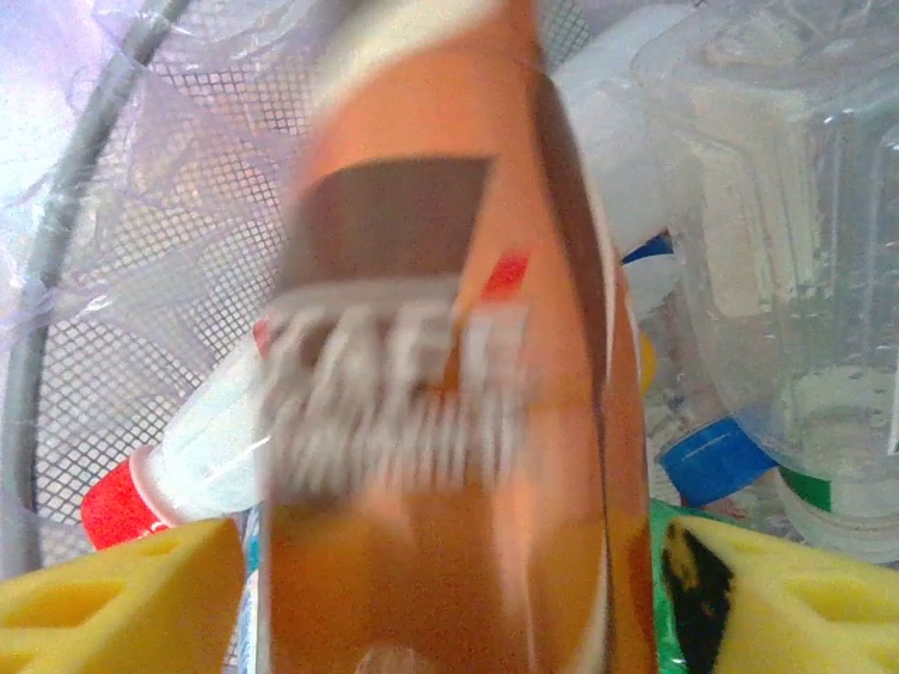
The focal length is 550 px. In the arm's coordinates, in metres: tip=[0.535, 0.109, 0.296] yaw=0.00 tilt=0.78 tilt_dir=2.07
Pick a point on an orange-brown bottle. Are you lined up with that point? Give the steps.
Orange-brown bottle: pixel (497, 560)
Where the gripper would land if it went straight down: (451, 547)
Error right in the image ≈ 0.017 m
Error up in the image ≈ 0.003 m
Image right, in the arm's axes = (cos(yaw), sin(yaw)) = (cos(0.00), sin(0.00)) = (1.000, 0.000)
Image up, in the arm's axes = (-sin(yaw), cos(yaw)) = (0.000, 1.000)
Move = error right · image right + error up · image up = 0.017 · (1.000, 0.000) + 0.003 · (0.000, 1.000) = (0.017, 0.003) m
Goal = tip + move = (0.535, 0.109) + (0.017, 0.003) = (0.552, 0.112) m
Distance to move = √(0.017² + 0.003²) = 0.017 m
Lined up (within 0.02 m)? 0.017 < 0.02, so yes
